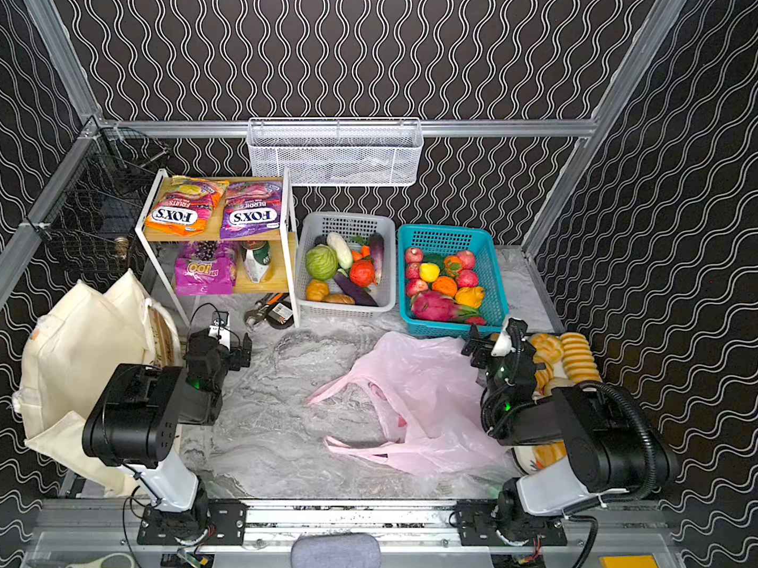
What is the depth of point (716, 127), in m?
0.661
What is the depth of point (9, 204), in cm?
69.4
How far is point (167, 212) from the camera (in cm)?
79.5
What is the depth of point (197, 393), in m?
0.673
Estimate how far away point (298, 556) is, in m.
0.702
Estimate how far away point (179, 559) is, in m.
0.721
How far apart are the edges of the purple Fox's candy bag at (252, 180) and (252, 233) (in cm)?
13.0
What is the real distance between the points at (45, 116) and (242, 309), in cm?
59.9
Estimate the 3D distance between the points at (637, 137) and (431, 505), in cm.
88.3
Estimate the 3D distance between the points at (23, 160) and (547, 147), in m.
1.169
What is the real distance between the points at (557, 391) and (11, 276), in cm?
85.1
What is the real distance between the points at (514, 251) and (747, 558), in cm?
81.6
